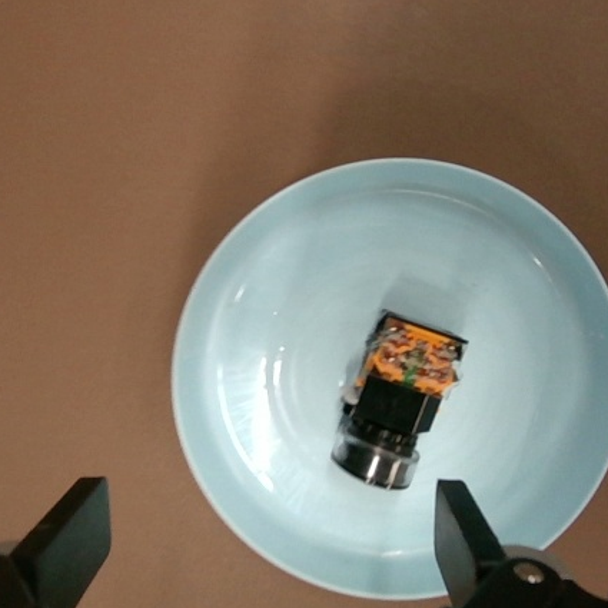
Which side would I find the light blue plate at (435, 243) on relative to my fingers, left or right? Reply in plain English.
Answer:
From what I can see, right.
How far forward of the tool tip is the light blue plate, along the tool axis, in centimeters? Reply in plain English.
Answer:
7.5 cm in the pointing direction.
